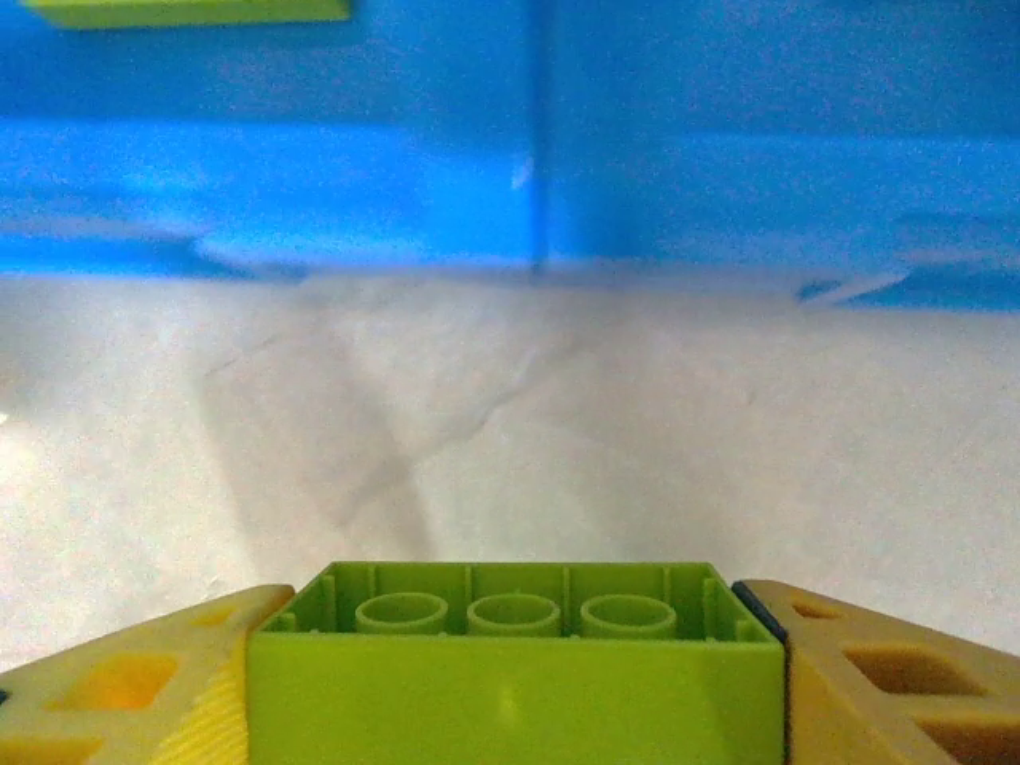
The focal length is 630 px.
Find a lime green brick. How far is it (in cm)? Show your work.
Pixel: (486, 684)
Endpoints: (249, 663), (783, 663)
Size in the image = 783 - 249 = 534 px
Physical size ~ 6.2 cm
Distance = focal length * physical size / size in the image = 630 * 6.2 / 534 = 7.3 cm
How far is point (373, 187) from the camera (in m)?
0.071
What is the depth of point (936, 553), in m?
0.122
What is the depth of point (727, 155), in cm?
6.8
